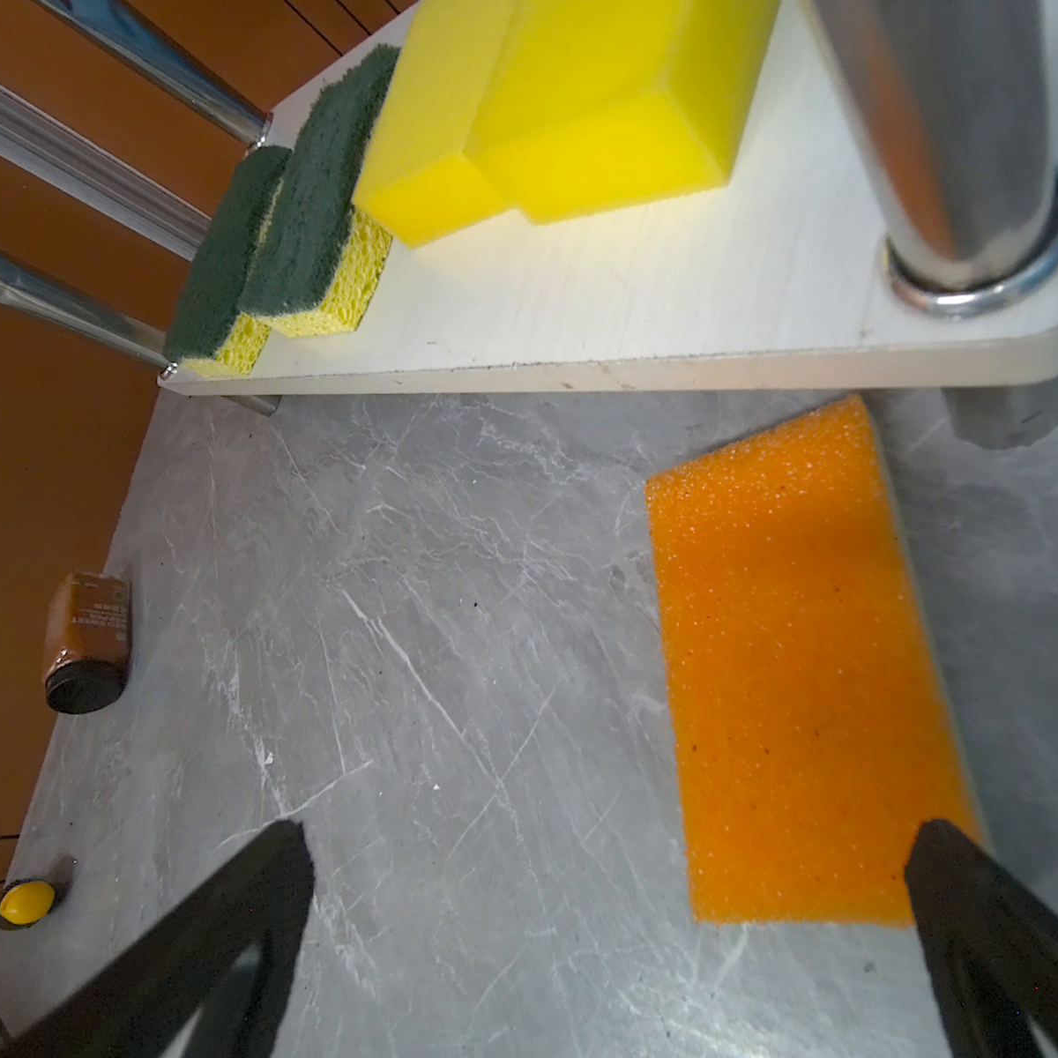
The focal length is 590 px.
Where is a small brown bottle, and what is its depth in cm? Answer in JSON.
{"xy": [86, 648], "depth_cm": 45.0}
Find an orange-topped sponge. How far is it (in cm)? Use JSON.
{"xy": [804, 685], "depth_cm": 14.6}
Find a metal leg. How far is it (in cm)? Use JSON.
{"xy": [1003, 416], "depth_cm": 14.0}
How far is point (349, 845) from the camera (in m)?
0.258
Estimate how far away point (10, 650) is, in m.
0.547
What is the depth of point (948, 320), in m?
0.105
